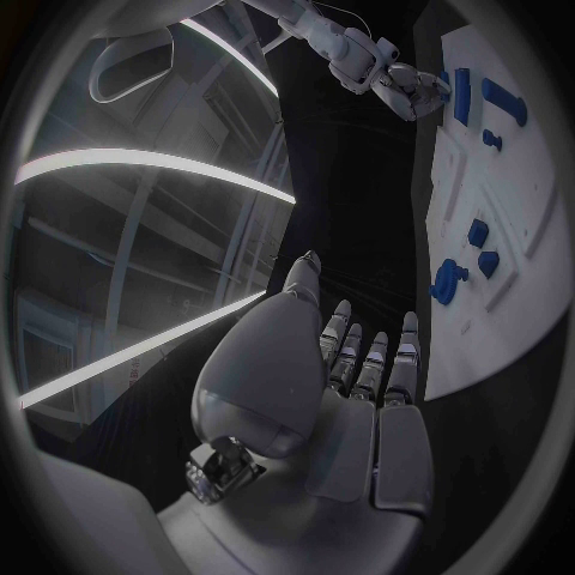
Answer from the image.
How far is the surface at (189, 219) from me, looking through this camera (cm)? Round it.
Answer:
I'd say 205 centimetres.
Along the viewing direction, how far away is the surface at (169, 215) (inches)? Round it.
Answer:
Close to 70 inches.
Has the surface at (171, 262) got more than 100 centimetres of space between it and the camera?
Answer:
yes
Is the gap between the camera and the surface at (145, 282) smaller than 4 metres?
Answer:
yes
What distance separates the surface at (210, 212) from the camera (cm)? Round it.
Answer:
232 centimetres, roughly.
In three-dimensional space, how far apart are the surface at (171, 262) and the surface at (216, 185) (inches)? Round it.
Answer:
About 47 inches apart.
